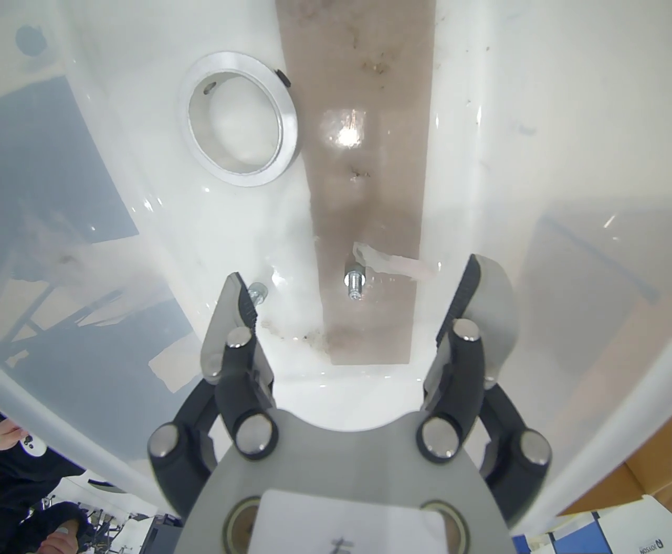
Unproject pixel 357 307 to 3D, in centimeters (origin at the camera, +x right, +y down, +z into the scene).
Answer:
(0.7, 2.9, 17.2)

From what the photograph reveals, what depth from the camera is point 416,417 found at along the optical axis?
2.47 inches

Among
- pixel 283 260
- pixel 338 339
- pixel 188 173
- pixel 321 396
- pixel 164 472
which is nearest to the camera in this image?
pixel 164 472

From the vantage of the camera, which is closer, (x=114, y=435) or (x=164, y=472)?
(x=164, y=472)

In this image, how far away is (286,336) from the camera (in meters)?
0.188

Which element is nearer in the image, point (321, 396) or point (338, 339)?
point (338, 339)

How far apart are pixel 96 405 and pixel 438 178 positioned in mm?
192

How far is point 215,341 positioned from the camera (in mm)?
89

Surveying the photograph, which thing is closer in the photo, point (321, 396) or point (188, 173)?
point (188, 173)

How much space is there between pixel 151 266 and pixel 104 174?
0.185 feet

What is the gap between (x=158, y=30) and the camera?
90mm

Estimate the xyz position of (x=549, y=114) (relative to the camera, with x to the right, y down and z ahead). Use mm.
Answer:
(87, -66, 107)

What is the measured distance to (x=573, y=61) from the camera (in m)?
0.095

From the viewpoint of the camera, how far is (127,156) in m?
0.117

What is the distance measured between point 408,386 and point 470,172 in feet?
0.593

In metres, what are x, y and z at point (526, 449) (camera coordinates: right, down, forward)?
(0.048, 0.050, 0.066)

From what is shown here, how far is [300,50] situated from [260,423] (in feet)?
0.426

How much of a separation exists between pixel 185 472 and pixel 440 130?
0.503ft

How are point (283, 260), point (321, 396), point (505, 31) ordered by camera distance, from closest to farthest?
point (505, 31)
point (283, 260)
point (321, 396)

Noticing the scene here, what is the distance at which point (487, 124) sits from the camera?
0.364 feet

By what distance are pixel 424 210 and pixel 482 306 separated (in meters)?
0.064

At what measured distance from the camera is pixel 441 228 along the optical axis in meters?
0.140

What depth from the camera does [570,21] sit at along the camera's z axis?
0.286ft
